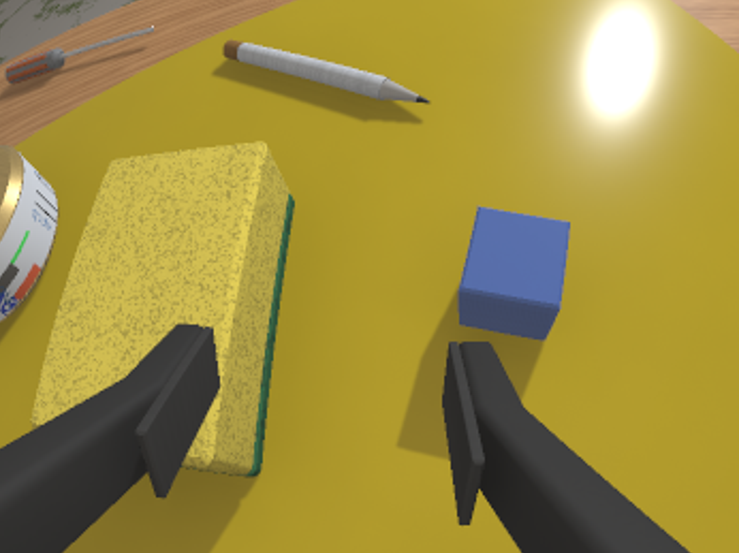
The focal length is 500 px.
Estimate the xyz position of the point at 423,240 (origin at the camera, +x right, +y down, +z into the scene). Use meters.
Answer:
(0.018, -0.012, 0.160)

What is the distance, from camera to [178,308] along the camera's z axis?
0.408ft

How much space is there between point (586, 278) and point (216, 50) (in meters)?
0.208

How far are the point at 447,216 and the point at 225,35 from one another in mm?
168

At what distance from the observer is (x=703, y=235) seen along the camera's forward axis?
0.466 feet

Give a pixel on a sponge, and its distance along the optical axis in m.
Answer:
(169,272), 0.130 m

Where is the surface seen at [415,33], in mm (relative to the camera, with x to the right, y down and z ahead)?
(21, -113, 210)

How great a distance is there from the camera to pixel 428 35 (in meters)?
0.208

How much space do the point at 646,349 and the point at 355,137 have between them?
0.421ft

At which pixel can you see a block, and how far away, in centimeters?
[513, 274], 12.1 centimeters

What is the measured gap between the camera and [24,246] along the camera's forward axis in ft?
0.550

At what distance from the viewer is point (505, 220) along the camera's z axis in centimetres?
12.9

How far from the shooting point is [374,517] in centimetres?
12.5

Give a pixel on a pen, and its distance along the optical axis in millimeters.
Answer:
[319, 71], 195 millimeters

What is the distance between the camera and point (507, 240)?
12.6cm

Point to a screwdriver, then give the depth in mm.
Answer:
[54, 58], 252 mm

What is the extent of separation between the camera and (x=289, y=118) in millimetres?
196
